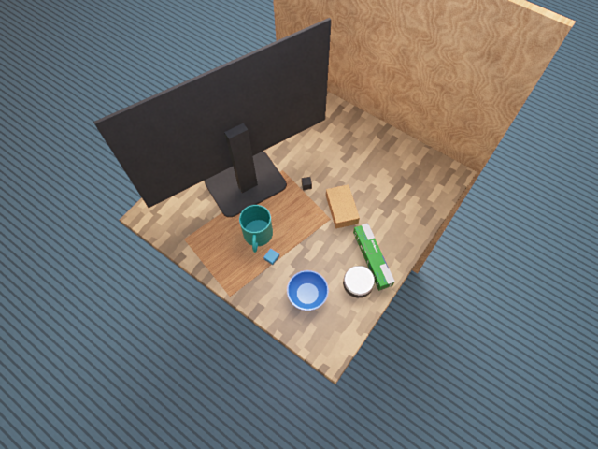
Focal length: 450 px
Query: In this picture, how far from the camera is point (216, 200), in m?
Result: In this image, the depth of point (216, 200) is roughly 1.38 m.
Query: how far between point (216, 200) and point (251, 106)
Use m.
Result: Going straight from point (216, 200) to point (251, 106) covers 0.35 m.
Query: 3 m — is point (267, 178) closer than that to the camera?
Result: Yep.
